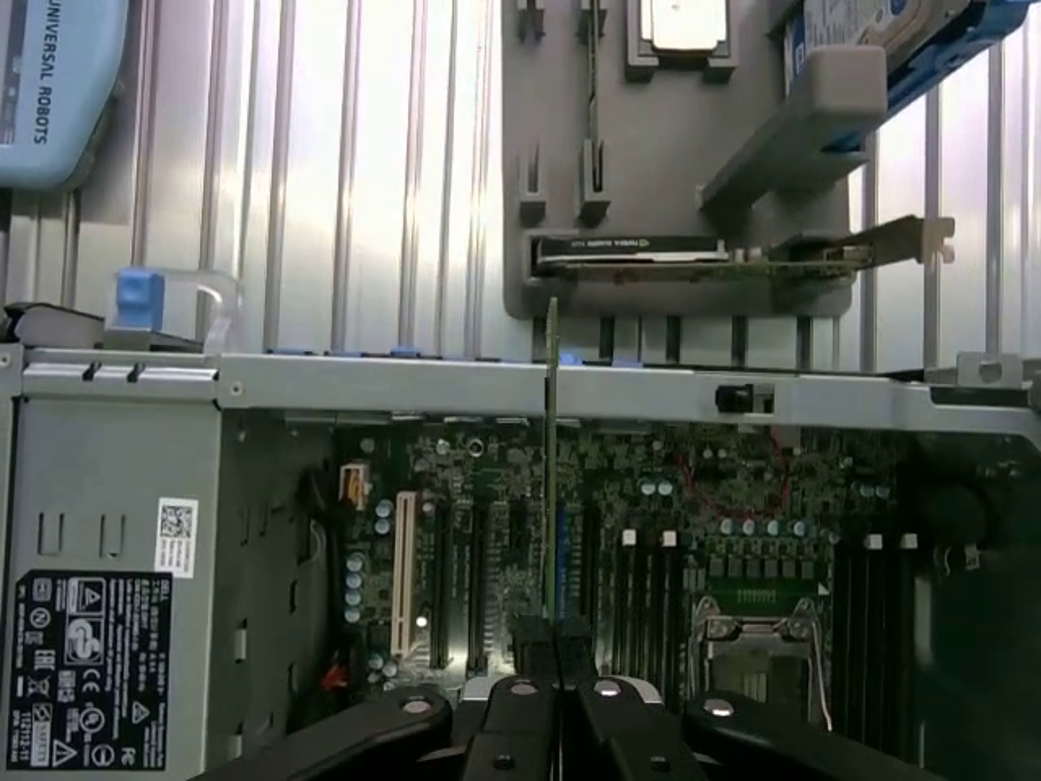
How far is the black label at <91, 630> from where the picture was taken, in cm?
20.6 centimeters, roughly.
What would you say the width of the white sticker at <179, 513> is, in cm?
Just about 1.3 centimeters.
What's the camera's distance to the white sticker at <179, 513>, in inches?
Roughly 8.2 inches.
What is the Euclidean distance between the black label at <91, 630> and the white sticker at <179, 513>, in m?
That's roughly 0.047 meters.
